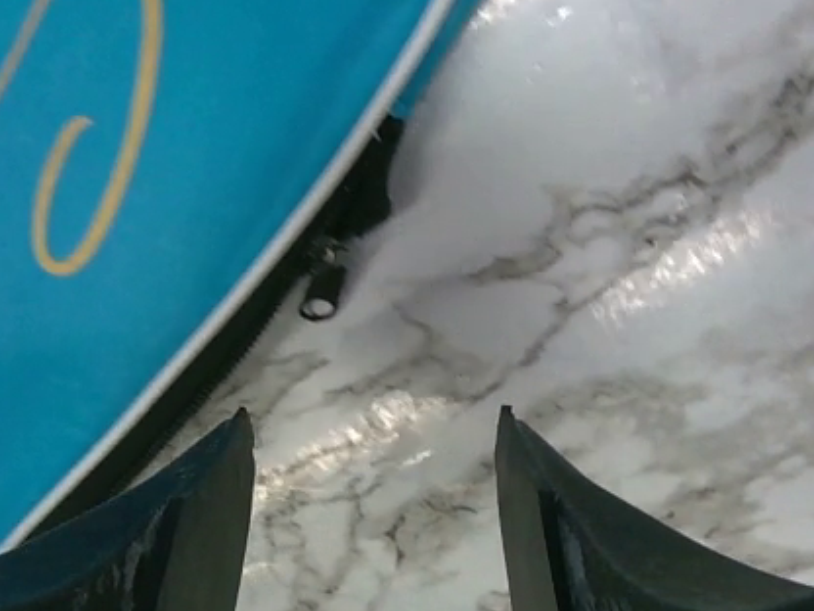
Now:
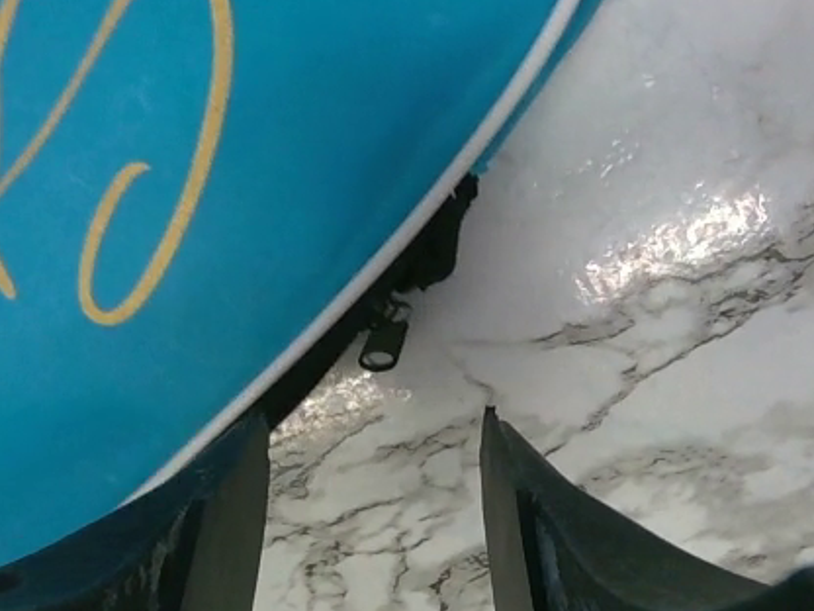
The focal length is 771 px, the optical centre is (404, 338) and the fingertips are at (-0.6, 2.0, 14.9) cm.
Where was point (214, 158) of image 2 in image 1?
[150, 111]
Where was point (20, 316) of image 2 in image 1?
out of view
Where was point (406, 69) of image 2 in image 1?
[317, 7]
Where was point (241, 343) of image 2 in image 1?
[183, 290]
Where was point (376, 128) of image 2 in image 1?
[294, 67]
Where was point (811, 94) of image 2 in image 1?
[712, 18]
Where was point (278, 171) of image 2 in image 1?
[205, 115]
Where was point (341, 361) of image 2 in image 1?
[281, 310]
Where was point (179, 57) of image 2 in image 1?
[112, 17]
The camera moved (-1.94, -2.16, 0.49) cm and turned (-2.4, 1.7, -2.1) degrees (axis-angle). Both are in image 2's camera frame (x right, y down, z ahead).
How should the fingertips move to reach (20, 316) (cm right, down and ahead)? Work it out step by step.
Match in image 1: out of view, so can't triangulate
Depth ≈ 16.2 cm
Right of the camera = (x - centre x) × depth / focal length = (20 - 404) × 16.2 / 771 = -8.1 cm
Down from the camera = (y - centre y) × depth / focal length = (316 - 338) × 16.2 / 771 = -0.5 cm
Offset = (right, down, depth) - fingertips = (-8.1, -0.5, 16.2) - (-0.6, 2.0, 14.9) = (-7.5, -2.5, 1.3) cm
If I closed now, would that point be between the fingertips? no
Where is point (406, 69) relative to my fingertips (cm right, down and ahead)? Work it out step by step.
Match in image 1: (317, 7)
Lens distortion: small
With the camera's turn undone = (317, 7) rotated by (2.4, -1.7, 2.1) degrees = (305, -37)
Parallax in y = -37 - 69 = -106 px
Pixels from centre = -37 - 338 = -375 px
Depth = (focal length × move down - pixels from centre × move ahead) / parallax = (771 × (-2.16) - (-375) × 0.49) / (-106) = (-1665.36 - (-183.75)) / (-106) = -1481.61 / (-106) = 14.0 cm
Right of the camera = (x - centre x) × depth / focal length = (406 - 404) × 14.0 / 771 = 0.0 cm
Down from the camera = (y - centre y) × depth / focal length = (69 - 338) × 14.0 / 771 = -4.9 cm
Offset = (right, down, depth) - fingertips = (0.0, -4.9, 14.0) - (-0.6, 2.0, 14.9) = (0.6, -6.9, -0.9) cm
If I closed now, would that point be between the fingertips? no
